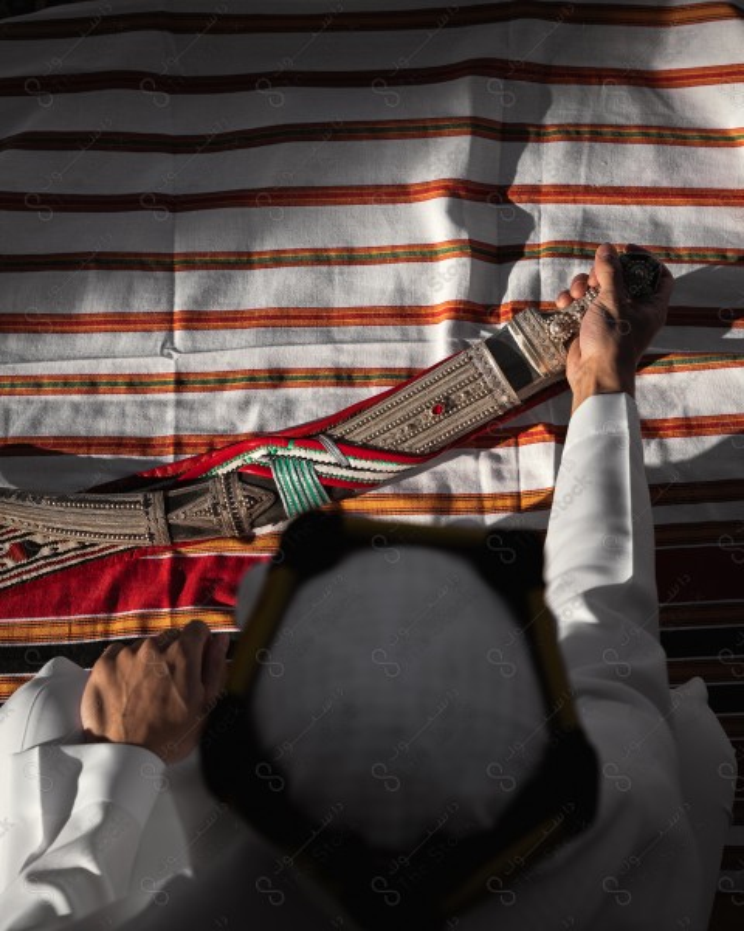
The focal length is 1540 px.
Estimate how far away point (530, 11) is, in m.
1.569
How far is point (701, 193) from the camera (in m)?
1.522
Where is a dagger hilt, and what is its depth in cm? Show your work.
Pixel: (634, 287)
Endpoints: (549, 334), (656, 261)
Size in the image = sqrt((656 - 549)^2 + (334 - 261)^2) = 130 px
True size: about 12.0 cm
Depth = focal length * true size / size in the image = 1540 * 12.0 / 130 = 142.2 cm
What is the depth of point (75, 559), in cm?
146.7
